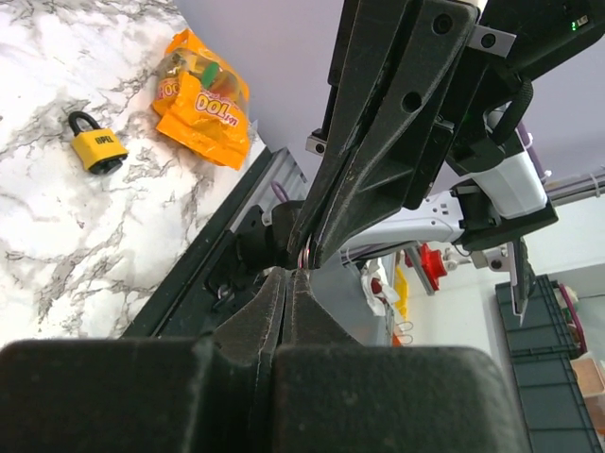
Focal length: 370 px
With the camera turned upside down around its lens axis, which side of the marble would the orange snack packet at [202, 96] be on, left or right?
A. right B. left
B
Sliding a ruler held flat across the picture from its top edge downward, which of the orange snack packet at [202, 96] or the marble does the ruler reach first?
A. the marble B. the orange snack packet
B
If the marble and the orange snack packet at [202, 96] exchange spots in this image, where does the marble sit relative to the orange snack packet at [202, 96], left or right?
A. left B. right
B
